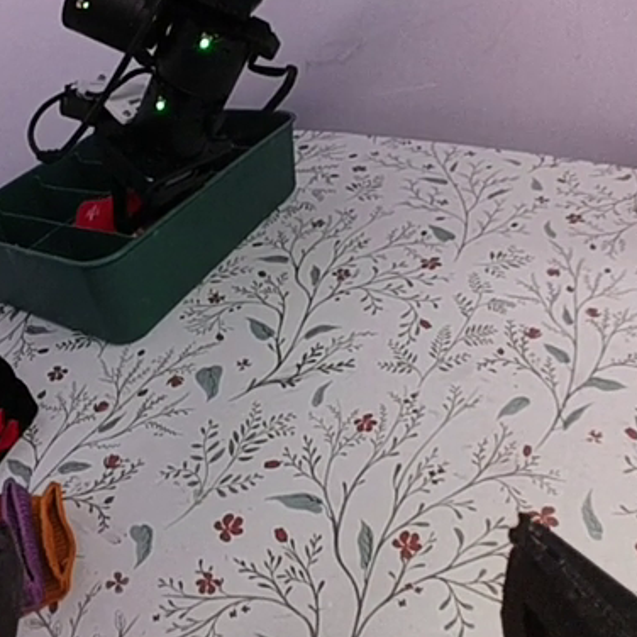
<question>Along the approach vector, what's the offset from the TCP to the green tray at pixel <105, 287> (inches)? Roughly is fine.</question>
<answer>12 inches</answer>
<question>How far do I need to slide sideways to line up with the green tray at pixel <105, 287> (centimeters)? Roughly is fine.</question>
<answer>left by 11 centimeters</answer>
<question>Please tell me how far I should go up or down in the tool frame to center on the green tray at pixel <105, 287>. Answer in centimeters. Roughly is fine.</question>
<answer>down by 10 centimeters</answer>
